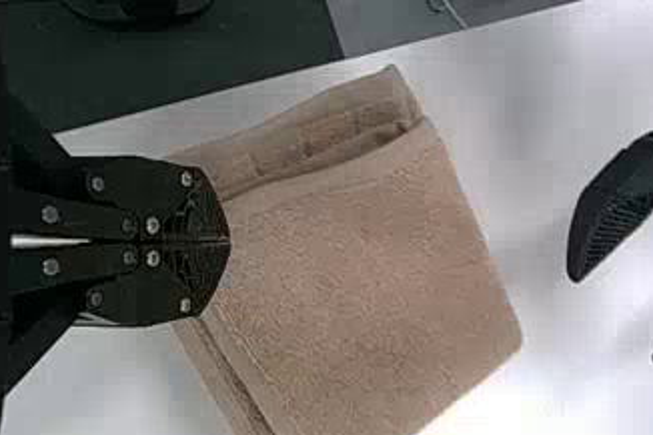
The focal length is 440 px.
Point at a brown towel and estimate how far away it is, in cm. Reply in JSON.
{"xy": [357, 325], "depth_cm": 24.3}
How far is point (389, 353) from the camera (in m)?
0.249
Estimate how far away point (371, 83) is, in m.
0.247
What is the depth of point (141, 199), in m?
0.143
